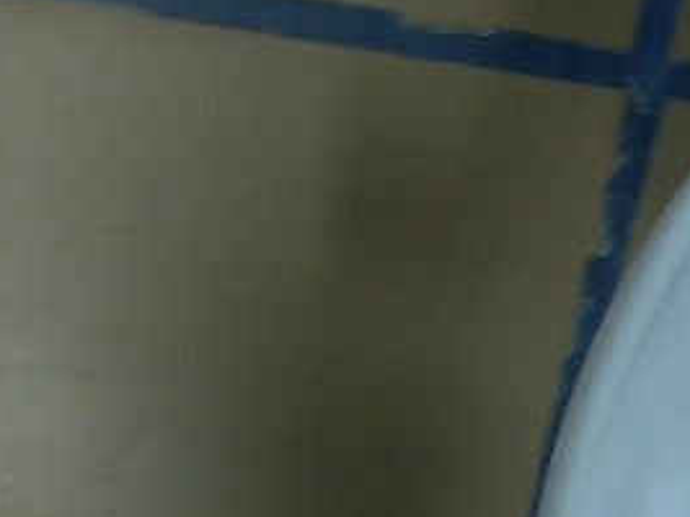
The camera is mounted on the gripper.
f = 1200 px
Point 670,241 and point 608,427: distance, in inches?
1.1 in
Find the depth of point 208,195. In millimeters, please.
285 mm
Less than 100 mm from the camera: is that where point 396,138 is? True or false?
False
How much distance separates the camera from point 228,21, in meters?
0.275 m
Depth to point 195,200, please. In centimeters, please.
28.5 cm
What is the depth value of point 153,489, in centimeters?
30.3 cm
